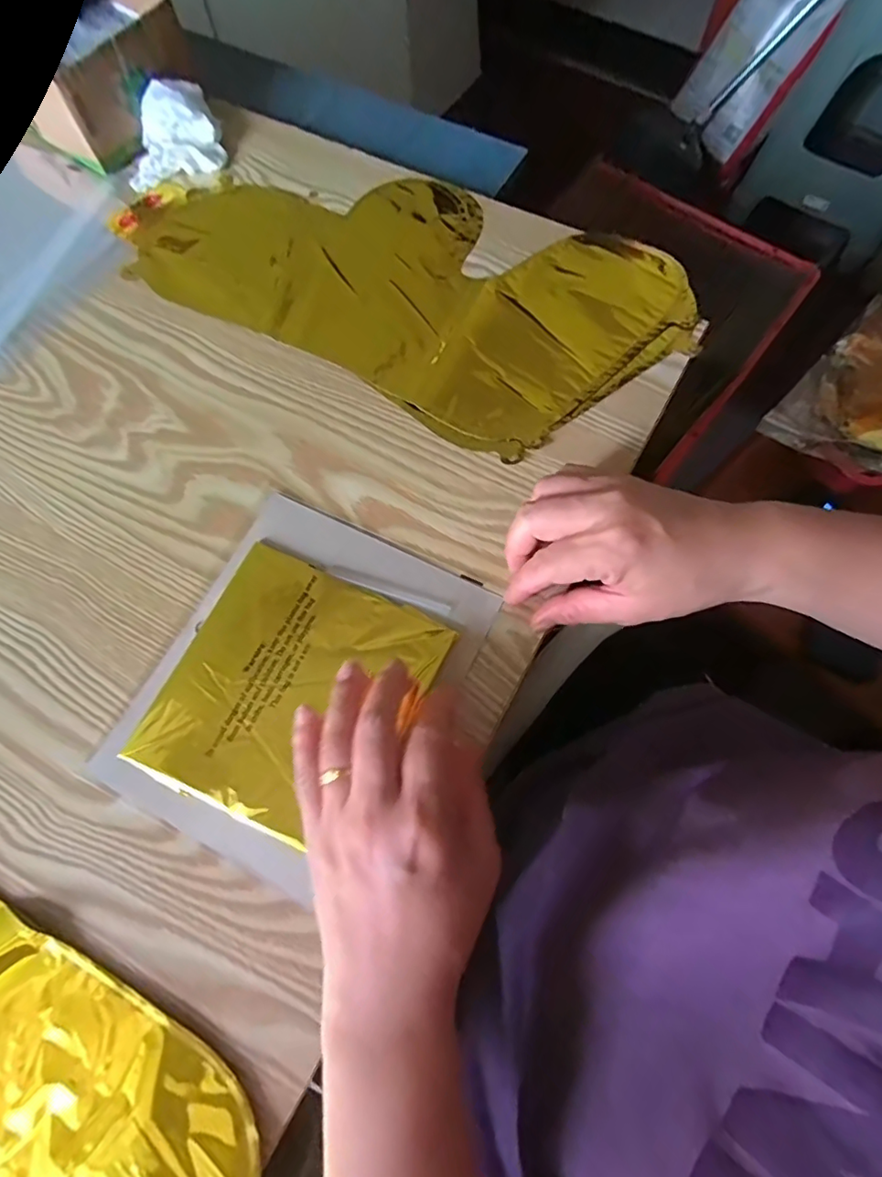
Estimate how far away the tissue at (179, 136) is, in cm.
46.3
